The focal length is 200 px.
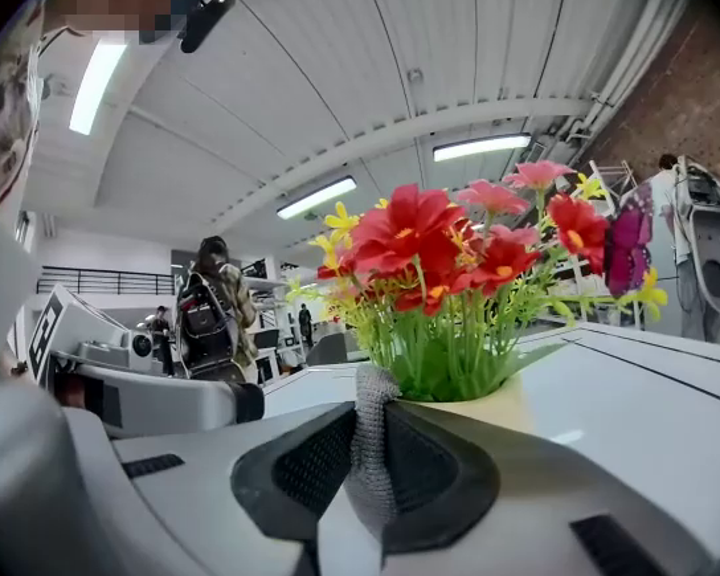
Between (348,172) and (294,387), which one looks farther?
(348,172)

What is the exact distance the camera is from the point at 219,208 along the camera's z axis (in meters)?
2.808

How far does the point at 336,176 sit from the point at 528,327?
4.768 meters

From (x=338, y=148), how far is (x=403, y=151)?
0.921 m

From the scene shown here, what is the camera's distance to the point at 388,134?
2021mm

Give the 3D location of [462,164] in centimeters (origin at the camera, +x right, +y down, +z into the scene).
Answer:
(167.6, -208.7, 283.9)

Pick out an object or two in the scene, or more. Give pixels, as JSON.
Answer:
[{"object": "pale flower pot", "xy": [506, 405]}, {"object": "grey cloth", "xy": [367, 477]}]

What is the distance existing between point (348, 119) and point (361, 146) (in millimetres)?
349

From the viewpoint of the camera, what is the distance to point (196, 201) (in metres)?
2.458

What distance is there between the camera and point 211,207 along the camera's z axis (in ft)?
8.876

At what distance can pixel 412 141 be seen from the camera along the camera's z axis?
229.3cm

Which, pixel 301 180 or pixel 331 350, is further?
pixel 301 180

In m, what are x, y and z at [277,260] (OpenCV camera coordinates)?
(-1.990, -0.684, 4.637)

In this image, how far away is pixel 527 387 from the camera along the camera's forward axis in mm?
190

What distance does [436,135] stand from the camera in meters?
2.206

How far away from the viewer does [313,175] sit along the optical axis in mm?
2455

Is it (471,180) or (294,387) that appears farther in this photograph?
(471,180)

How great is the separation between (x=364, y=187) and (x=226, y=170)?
2.097m
